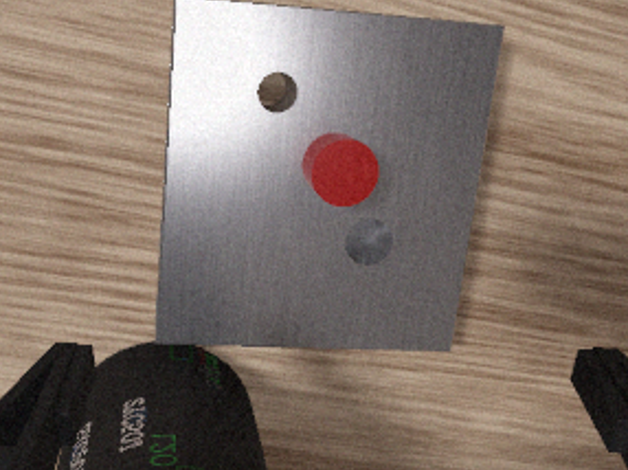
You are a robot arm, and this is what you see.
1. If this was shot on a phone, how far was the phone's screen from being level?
20 degrees.
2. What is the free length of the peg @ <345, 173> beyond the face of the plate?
1 cm.
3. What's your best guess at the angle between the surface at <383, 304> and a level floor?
0 degrees.
